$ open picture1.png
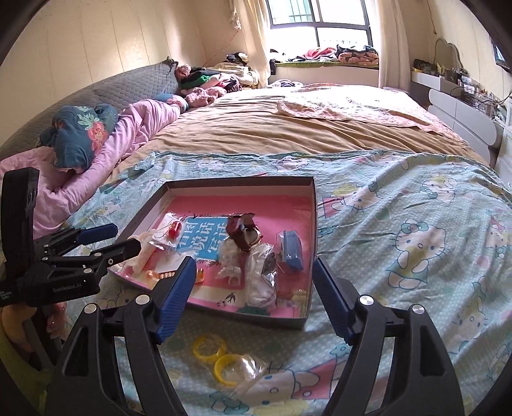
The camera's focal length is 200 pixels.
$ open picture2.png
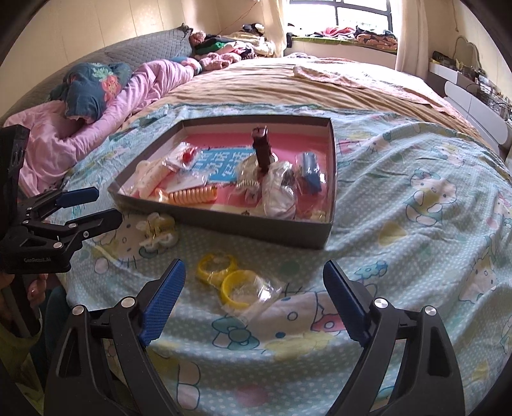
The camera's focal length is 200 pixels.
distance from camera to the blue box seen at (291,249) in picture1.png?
The z-distance from the camera to the blue box seen at (291,249) in picture1.png is 210 millimeters.
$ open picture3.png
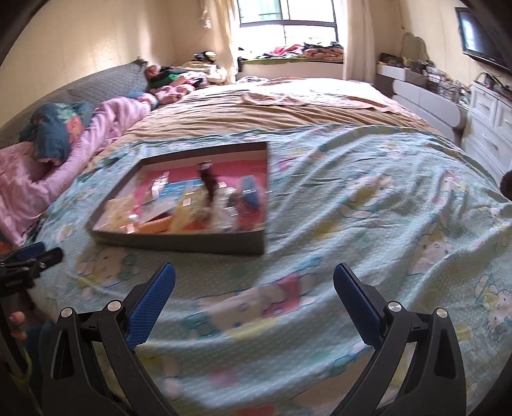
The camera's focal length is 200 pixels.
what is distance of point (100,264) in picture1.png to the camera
In camera coordinates, point (100,264) in picture1.png has a depth of 119 millimeters.
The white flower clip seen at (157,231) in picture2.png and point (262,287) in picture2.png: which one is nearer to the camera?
Out of the white flower clip seen at (157,231) in picture2.png and point (262,287) in picture2.png, closest to the camera is point (262,287) in picture2.png.
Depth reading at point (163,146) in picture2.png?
Along the camera's viewing axis, point (163,146) in picture2.png is 335 millimeters out.
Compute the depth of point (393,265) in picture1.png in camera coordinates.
The camera is separated from point (393,265) in picture1.png by 183 millimeters.
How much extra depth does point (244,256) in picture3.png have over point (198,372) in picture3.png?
The additional distance from the camera to point (244,256) in picture3.png, beyond point (198,372) in picture3.png, is 98 millimeters.
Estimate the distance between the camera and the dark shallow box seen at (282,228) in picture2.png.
The dark shallow box seen at (282,228) in picture2.png lies at roughly 166 millimeters from the camera.
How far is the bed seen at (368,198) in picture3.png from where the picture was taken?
The bed seen at (368,198) in picture3.png lies at roughly 248 millimeters from the camera.
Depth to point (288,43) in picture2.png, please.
The depth of point (288,43) in picture2.png is 1876 millimeters.
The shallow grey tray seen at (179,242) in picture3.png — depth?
Along the camera's viewing axis, the shallow grey tray seen at (179,242) in picture3.png is 213 millimeters out.
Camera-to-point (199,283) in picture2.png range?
Looking through the camera, point (199,283) in picture2.png is about 163 millimeters away.
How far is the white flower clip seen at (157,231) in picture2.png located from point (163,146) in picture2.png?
A straight line from the white flower clip seen at (157,231) in picture2.png to point (163,146) in picture2.png would be 217 millimeters long.
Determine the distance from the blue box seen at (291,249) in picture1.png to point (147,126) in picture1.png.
Going straight from the blue box seen at (291,249) in picture1.png to point (147,126) in picture1.png covers 1048 millimeters.
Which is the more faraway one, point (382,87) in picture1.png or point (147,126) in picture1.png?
Ranking point (382,87) in picture1.png and point (147,126) in picture1.png by depth, the farther comes out as point (382,87) in picture1.png.
